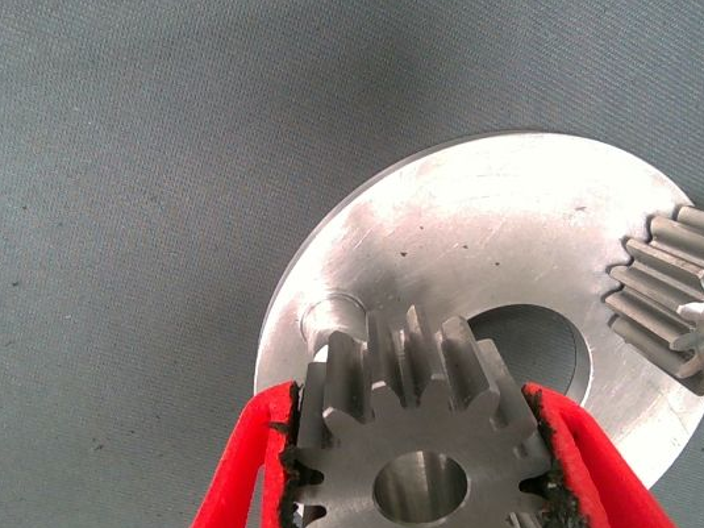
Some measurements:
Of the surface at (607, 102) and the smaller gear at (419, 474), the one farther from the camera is the surface at (607, 102).
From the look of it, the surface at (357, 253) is 5.0 inches from the camera.
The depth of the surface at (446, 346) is 3.5 inches.
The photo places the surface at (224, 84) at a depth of 4.6 inches.
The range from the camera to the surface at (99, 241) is 4.8 inches.
